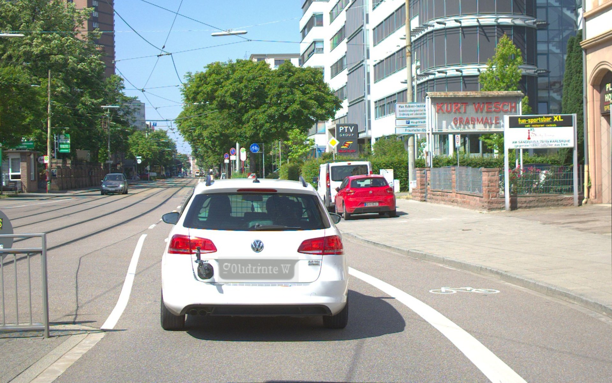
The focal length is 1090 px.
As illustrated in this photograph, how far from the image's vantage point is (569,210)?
30854mm

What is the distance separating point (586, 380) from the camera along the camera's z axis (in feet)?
25.9

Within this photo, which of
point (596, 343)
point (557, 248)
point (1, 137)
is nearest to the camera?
point (596, 343)

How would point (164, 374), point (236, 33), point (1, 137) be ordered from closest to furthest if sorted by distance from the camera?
point (164, 374)
point (236, 33)
point (1, 137)

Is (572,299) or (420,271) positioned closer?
(572,299)

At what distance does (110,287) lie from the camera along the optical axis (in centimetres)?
1456

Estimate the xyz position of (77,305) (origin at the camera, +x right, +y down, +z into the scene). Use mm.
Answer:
(-2551, 1321, 12289)

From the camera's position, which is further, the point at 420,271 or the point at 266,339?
the point at 420,271

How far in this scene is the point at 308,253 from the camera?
29.9 feet

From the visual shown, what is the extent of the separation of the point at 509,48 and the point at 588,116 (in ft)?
104

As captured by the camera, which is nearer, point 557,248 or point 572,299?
point 572,299

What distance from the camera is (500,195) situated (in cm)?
3404

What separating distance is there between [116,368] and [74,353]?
2.19 feet

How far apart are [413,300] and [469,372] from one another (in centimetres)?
472

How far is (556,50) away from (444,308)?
63.6 m

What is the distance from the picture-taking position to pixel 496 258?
18055 millimetres

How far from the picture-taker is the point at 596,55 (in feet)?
109

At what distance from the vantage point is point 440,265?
1848cm

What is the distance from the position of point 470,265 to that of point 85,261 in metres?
6.50

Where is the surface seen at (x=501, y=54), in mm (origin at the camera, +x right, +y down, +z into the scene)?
(11804, -7886, 65255)

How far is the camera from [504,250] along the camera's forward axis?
1947cm

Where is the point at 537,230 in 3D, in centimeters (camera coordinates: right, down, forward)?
(508, 93, 2378)

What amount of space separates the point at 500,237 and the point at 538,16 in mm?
49510
